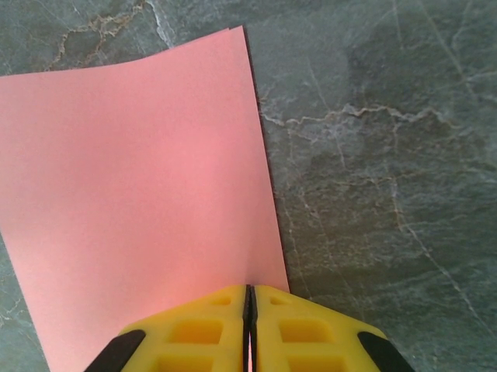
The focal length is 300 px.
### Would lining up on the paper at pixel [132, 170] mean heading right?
no

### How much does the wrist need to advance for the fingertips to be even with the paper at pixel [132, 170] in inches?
It's 0.7 in.

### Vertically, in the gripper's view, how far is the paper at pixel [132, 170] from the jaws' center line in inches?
About 1.4 in up.

